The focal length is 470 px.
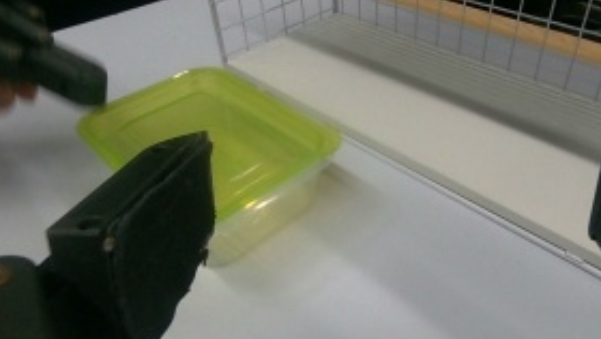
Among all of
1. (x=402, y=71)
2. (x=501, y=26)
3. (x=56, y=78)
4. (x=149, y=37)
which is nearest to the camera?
(x=56, y=78)

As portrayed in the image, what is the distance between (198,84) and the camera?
13.64 inches

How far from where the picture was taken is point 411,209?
299mm

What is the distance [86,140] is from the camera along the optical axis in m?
0.31

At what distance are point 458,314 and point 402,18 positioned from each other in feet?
1.18

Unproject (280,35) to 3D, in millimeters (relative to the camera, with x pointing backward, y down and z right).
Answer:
(-485, -141, -20)

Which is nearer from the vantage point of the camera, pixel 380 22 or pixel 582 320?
pixel 582 320

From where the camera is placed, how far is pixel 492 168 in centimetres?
29.9

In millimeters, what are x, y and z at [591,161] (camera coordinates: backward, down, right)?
(-293, -5, 196)

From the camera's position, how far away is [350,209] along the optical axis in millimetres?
305

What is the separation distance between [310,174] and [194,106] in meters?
0.12

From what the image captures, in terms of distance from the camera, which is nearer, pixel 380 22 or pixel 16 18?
pixel 16 18

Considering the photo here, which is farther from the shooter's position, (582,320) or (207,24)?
(207,24)

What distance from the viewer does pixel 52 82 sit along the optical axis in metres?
0.27

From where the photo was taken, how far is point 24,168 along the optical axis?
0.37 m

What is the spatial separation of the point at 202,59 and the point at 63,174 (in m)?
0.18

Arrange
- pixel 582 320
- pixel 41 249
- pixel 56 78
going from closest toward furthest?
pixel 582 320
pixel 56 78
pixel 41 249

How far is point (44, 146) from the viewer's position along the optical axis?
38.9 cm

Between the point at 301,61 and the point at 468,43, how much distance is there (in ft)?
0.55

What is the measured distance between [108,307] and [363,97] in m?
0.33

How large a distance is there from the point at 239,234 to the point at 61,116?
0.24 m

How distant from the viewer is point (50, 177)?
14.20 inches

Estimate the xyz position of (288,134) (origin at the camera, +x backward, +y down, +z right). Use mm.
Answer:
(-303, -23, -7)
